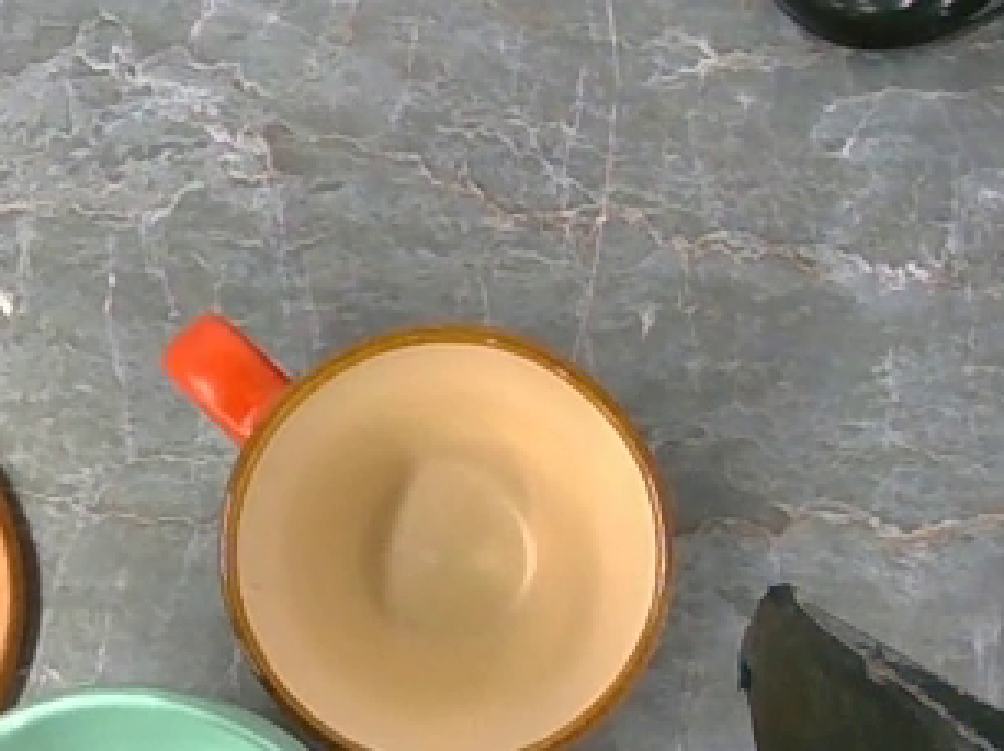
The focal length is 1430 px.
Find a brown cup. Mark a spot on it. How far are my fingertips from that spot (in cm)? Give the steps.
Where the fingertips would meet: pixel (343, 633), depth ~ 15.0 cm
Brown cup: pixel (449, 558), depth ~ 20.4 cm
Forward = object depth - fingertip depth = 20.4 - 15.0 = 5.4 cm
Right of the fingertips ~ 1.5 cm
Down from the fingertips ~ -0.4 cm
Total distance = sqrt(forward**2 + right**2 + down**2) = sqrt(5.4**2 + 1.5**2 + (-0.4)**2) = 5.6 cm
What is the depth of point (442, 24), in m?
0.266
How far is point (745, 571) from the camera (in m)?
0.254
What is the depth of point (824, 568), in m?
0.253
